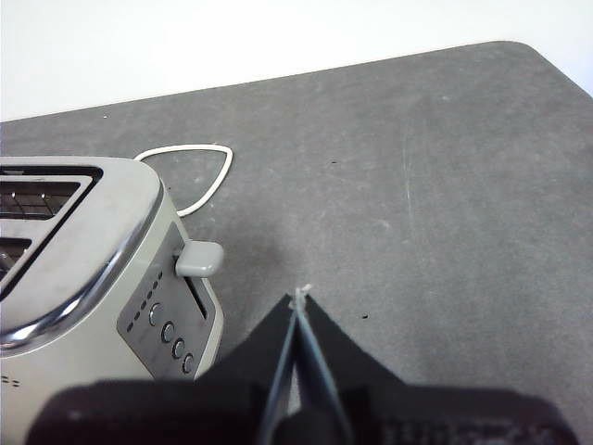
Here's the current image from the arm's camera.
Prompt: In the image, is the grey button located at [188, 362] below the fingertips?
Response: Yes.

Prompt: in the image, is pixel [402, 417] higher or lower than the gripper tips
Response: Pixel [402, 417] is lower in the image.

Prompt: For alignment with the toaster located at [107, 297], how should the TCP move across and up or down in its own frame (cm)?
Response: Go 10.2 centimetres to the left and 4.4 centimetres down.

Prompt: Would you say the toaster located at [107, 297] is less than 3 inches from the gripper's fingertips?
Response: no

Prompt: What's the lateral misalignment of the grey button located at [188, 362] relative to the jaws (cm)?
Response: Roughly 8.3 centimetres to the left.

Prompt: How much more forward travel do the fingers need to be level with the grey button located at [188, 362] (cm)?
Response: 13.0 centimetres or so.

